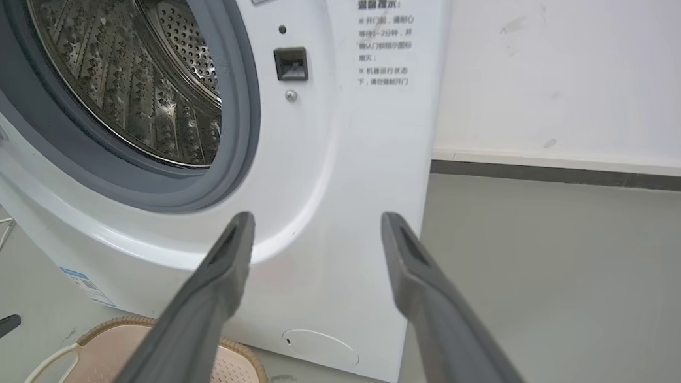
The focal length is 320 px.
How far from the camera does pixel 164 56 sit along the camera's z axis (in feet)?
2.200

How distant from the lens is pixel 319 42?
211mm

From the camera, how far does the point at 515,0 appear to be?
0.662 metres

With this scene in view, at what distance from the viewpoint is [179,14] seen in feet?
2.058

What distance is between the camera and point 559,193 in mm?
828

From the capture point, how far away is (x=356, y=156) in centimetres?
23.8

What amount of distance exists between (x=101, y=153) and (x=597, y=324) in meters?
0.815

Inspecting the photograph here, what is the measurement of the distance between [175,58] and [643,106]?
1007 millimetres

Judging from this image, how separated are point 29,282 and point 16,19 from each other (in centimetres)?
69.6

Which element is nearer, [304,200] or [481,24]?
[304,200]

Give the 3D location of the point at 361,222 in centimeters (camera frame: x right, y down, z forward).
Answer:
(1.8, 2.6, 27.8)

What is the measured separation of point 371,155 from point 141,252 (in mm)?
367

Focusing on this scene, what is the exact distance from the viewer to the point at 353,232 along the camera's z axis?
28.7 cm

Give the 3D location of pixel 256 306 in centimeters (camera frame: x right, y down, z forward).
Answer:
(-11.4, 15.6, 42.1)

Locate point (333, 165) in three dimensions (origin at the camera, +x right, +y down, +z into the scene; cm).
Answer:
(-0.6, -2.0, 24.7)

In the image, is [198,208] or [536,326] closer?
[198,208]

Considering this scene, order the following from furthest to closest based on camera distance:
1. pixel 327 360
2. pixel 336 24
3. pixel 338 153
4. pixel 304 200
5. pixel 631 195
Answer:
pixel 631 195 > pixel 327 360 > pixel 304 200 > pixel 338 153 > pixel 336 24

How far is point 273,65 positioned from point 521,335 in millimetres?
580

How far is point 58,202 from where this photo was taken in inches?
16.14

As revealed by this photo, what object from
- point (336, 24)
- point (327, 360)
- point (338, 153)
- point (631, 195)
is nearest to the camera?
point (336, 24)

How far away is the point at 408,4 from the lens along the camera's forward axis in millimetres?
173

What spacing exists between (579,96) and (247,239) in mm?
862

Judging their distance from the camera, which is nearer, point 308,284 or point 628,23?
point 308,284
